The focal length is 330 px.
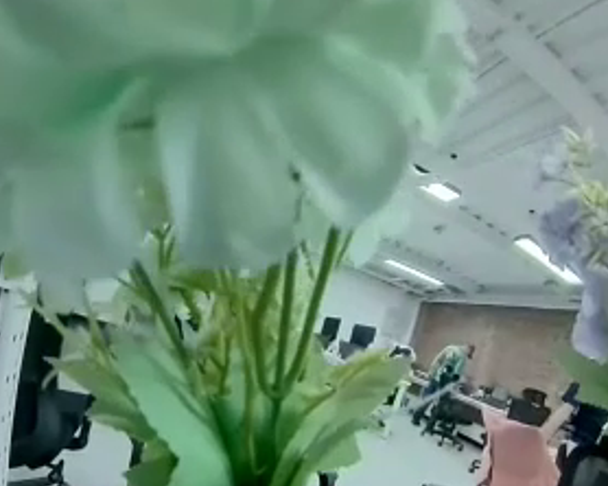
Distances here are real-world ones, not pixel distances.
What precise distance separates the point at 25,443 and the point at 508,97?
3062 millimetres

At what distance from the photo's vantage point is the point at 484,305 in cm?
495.0

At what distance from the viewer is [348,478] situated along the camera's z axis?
202.7cm

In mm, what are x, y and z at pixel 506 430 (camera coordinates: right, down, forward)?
(1304, 1047, 1713)

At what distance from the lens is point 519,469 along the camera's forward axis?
5.071ft

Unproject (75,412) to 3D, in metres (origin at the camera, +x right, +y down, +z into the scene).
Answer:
(-0.685, 0.478, 0.745)

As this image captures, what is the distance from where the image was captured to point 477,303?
16.508ft

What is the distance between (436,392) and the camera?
4.007 meters

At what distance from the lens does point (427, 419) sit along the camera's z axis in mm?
4056

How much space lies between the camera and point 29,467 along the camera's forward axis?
53.1cm

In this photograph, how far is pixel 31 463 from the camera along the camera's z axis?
0.525 meters

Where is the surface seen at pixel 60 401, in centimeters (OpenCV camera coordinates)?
(-65.1, 39.2, 65.7)

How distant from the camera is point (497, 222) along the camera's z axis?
3.826 m
